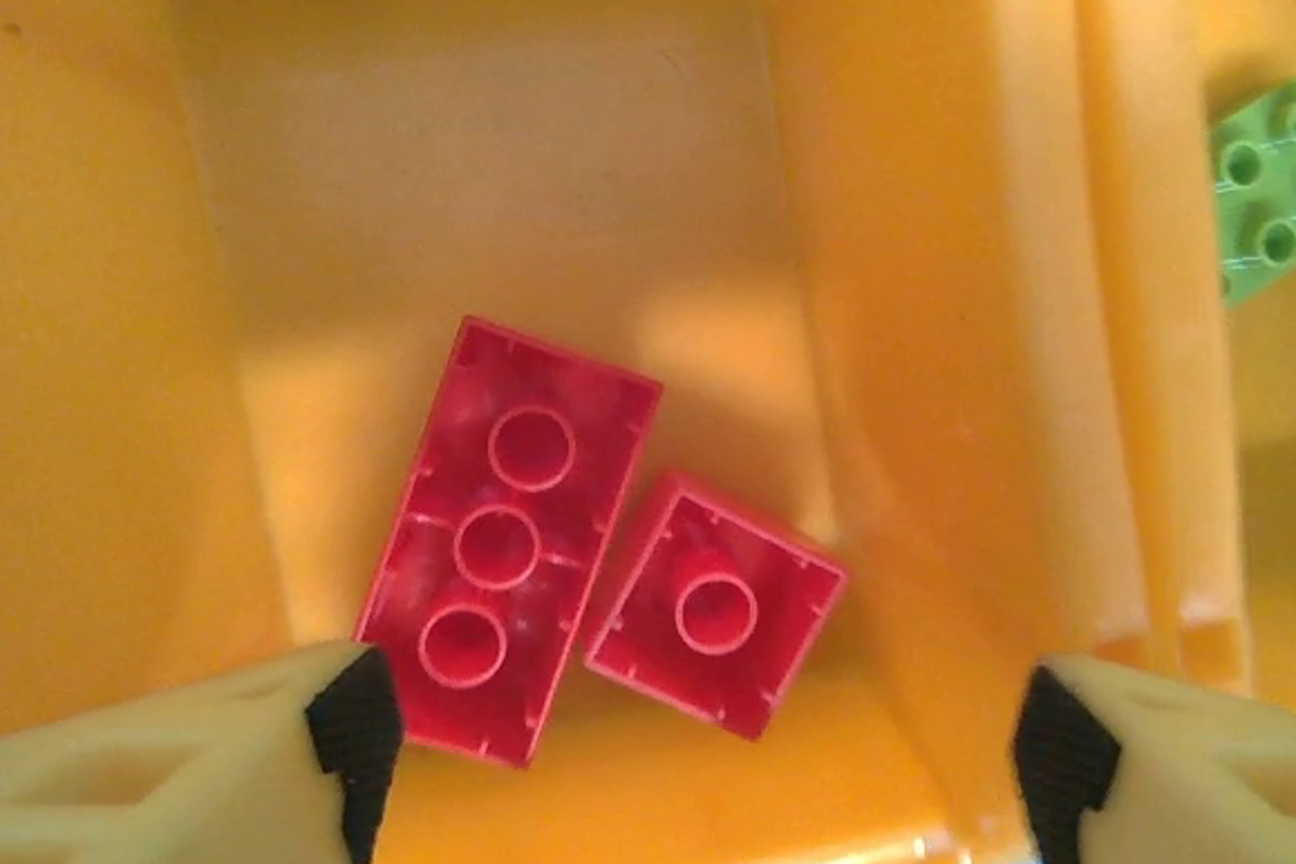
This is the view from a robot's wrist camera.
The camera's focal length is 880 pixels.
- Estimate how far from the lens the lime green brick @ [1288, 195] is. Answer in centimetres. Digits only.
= 16.8
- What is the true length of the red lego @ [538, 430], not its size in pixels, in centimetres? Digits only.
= 6.4
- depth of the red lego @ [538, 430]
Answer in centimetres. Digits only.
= 13.6
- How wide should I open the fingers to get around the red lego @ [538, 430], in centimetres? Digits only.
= 3.1
